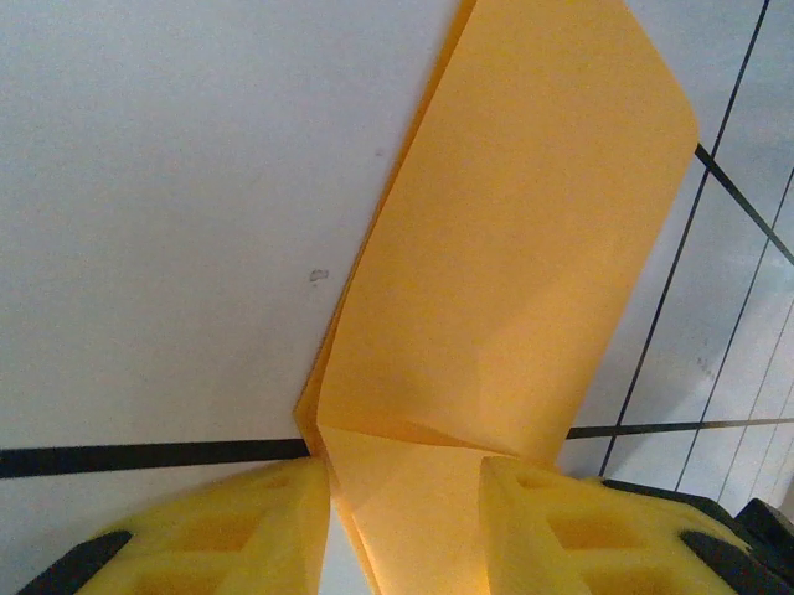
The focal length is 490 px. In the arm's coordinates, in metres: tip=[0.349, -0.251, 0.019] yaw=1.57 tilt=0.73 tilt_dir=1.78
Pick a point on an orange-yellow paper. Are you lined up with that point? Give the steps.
Orange-yellow paper: pixel (527, 201)
Where the gripper would land, going straight down: (375, 458)
Offset right in the picture ≈ 0.044 m
Offset up in the picture ≈ 0.048 m
Picture right, in the arm's axes = (cos(yaw), sin(yaw)) = (cos(1.57), sin(1.57)) = (0.001, 1.000)
Picture up, in the arm's axes = (-sin(yaw), cos(yaw)) = (-1.000, 0.001)
Move = offset right · picture right + offset up · picture up = 0.044 · (0.001, 1.000) + 0.048 · (-1.000, 0.001) = (-0.048, 0.044) m
Goal = tip + move = (0.349, -0.251) + (-0.048, 0.044) = (0.301, -0.207) m
Distance to move = √((-0.048)² + 0.044²) = 0.065 m
Lined up (within 0.02 m)? 0.065 ≥ 0.02, so no
